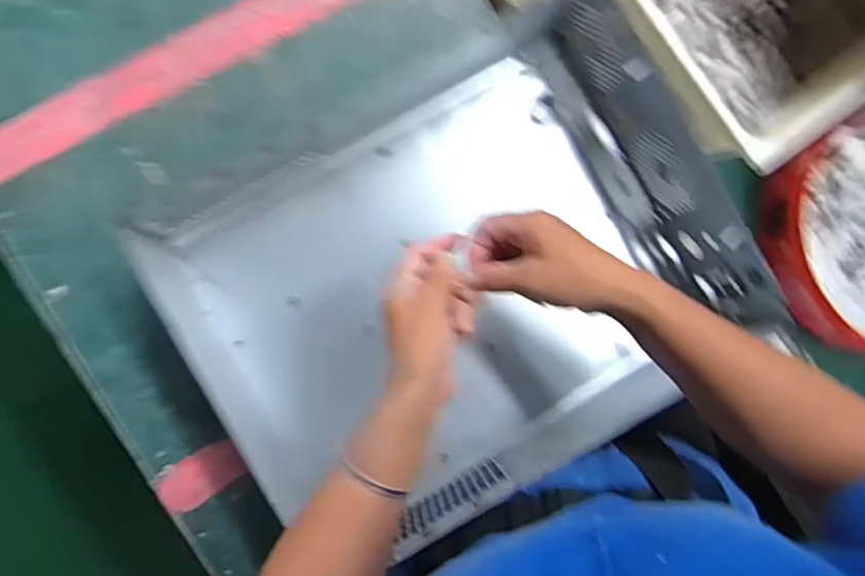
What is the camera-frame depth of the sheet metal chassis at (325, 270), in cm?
52.2
